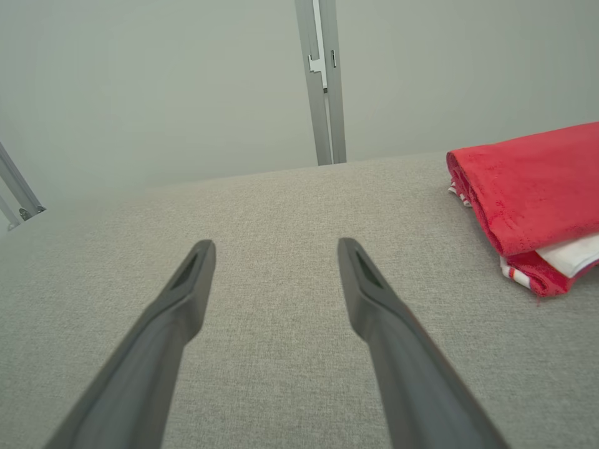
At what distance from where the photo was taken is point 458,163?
0.315 m

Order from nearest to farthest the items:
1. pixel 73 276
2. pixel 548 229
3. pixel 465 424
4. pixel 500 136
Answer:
pixel 465 424 → pixel 548 229 → pixel 73 276 → pixel 500 136

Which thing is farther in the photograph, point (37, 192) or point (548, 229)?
point (37, 192)

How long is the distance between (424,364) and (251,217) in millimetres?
321

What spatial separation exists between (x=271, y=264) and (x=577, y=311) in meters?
0.229

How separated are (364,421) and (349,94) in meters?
0.674

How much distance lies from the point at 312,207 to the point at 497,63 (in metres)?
0.562

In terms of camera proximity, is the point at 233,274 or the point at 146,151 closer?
the point at 233,274

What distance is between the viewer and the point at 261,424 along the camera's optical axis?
19.2cm

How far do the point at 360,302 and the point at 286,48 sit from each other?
70.8 cm

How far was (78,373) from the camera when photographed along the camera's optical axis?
0.768ft

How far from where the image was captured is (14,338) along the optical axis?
0.895 ft

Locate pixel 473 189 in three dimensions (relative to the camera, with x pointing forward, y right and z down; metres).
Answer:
(0.295, 0.156, -0.031)

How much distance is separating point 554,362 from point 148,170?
92.3cm

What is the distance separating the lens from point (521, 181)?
0.279m

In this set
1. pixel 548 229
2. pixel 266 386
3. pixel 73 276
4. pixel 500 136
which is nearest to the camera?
pixel 266 386

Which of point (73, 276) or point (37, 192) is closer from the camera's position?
point (73, 276)

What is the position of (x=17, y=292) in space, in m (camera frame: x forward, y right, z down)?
(0.331, -0.340, 0.083)

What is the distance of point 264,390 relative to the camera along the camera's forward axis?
207mm

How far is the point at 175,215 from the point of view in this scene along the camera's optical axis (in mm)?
419

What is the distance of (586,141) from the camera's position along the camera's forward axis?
0.281 m

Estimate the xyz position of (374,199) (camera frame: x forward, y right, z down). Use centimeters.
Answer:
(36.9, 8.5, -2.9)

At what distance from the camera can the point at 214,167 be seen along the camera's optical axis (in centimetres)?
83.7
